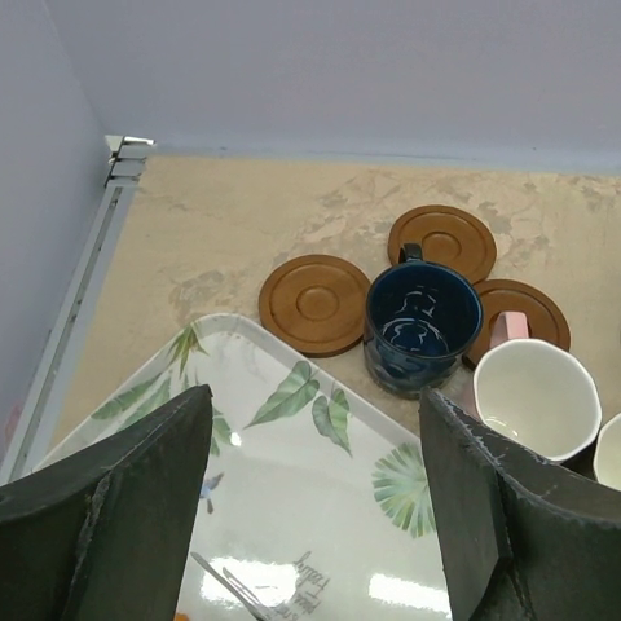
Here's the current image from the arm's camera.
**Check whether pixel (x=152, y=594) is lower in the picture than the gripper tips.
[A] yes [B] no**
A

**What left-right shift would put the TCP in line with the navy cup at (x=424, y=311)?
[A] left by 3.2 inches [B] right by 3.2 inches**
B

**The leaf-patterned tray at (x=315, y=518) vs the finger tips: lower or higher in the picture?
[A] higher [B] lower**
B

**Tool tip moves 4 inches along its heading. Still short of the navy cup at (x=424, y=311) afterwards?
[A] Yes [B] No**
A

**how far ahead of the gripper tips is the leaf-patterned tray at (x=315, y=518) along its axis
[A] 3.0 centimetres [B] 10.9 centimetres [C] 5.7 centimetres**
C

